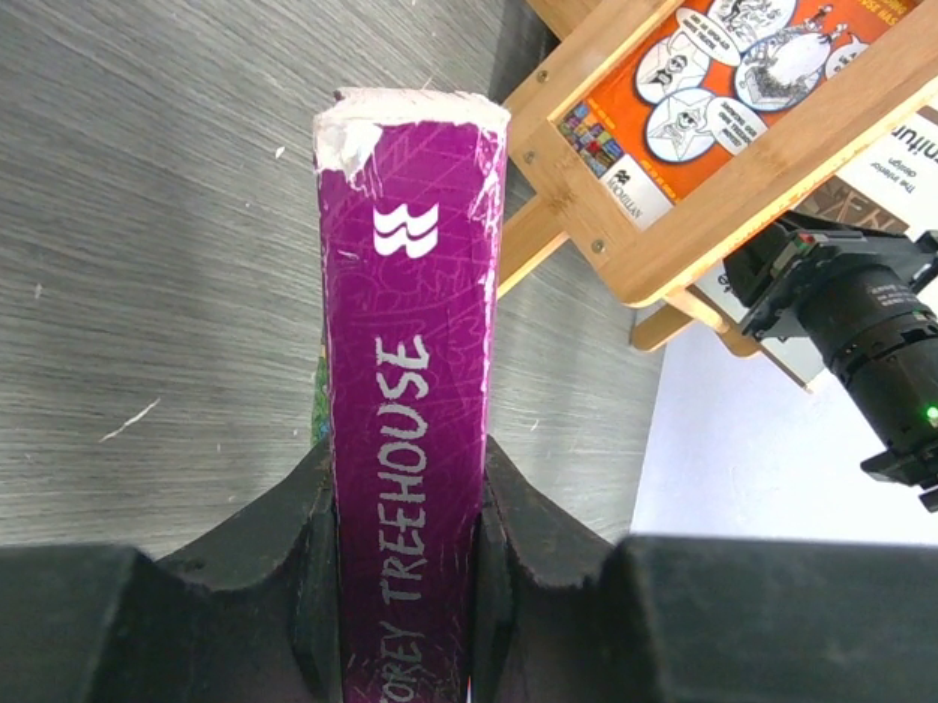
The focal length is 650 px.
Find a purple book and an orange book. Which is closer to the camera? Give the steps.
Purple book: pixel (409, 143), depth ≈ 7.5 cm
Orange book: pixel (736, 59), depth ≈ 31.9 cm
Comparison: 7.5 < 31.9
Closer to the camera: purple book
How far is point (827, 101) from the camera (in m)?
0.29
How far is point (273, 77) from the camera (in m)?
0.26
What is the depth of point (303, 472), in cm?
11.0
